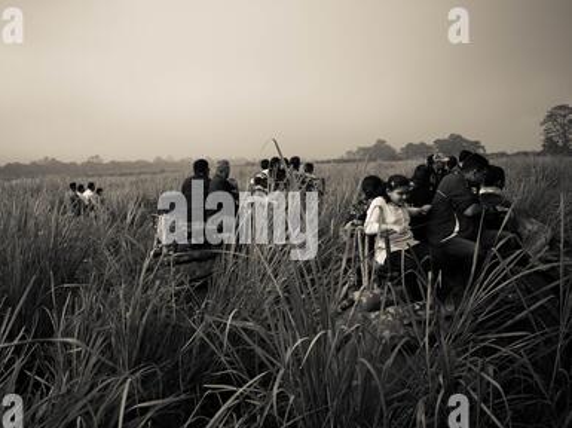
- Could a parallel gripper set to 0.8 meters close around the white shirt at pixel (x=388, y=222)?
= Yes
- Could you tell me how far apart the seated person at pixel (x=459, y=219) and the white shirt at pixel (x=388, y=222) really are (m)? Leave out the unit.
= 0.88
